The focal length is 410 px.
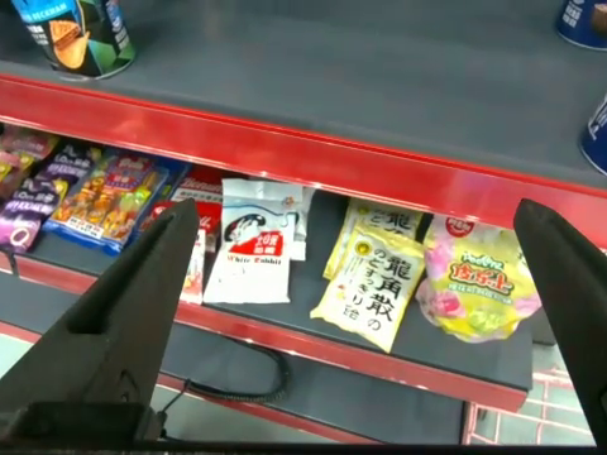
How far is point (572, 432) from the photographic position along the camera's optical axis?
3.138 feet

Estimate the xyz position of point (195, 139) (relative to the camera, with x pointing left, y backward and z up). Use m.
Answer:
(0.081, -0.317, 0.066)

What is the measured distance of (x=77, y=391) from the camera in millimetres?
68

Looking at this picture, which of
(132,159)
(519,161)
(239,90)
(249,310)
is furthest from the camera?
(132,159)

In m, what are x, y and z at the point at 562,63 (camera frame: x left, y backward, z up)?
(-0.211, -0.330, 0.134)

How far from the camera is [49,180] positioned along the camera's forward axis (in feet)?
2.708

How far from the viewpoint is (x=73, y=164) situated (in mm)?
845

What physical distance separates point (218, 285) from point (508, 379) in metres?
0.457

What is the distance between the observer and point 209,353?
1021 millimetres

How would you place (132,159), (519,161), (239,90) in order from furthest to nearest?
(132,159) > (239,90) > (519,161)

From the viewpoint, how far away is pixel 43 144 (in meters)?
0.878

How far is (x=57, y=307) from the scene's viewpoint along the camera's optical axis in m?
1.092

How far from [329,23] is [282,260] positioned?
0.383 m

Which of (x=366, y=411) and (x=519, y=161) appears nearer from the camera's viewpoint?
(x=519, y=161)

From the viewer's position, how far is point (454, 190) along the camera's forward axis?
0.911ft

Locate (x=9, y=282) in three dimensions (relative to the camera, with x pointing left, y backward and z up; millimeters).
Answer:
(772, -1133, -145)

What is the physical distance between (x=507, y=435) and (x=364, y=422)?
336mm

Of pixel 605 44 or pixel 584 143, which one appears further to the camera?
pixel 605 44

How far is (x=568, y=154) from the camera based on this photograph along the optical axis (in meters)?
0.266

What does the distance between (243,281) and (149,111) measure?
39.4 centimetres

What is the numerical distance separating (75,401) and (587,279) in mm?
101

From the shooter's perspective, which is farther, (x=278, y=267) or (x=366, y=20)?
(x=278, y=267)

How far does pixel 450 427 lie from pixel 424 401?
0.245 feet
